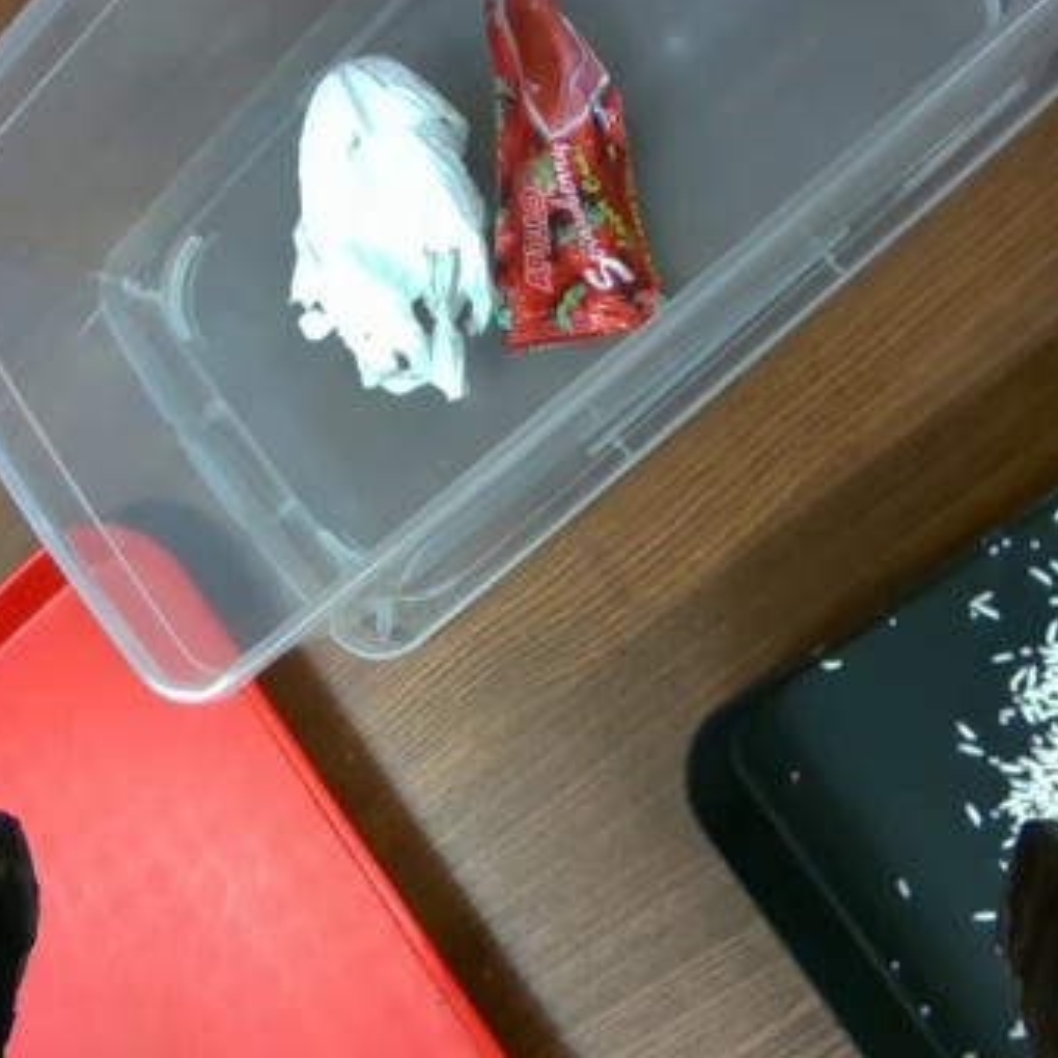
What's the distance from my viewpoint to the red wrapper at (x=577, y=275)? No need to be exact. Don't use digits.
Thirty-one centimetres.
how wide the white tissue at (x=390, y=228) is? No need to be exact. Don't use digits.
Six centimetres.
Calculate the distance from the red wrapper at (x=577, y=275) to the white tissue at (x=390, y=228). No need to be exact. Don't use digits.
Six centimetres.
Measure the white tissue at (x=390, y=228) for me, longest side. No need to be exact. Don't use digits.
Ten centimetres.
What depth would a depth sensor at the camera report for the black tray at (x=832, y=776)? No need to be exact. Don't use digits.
Thirty-one centimetres.
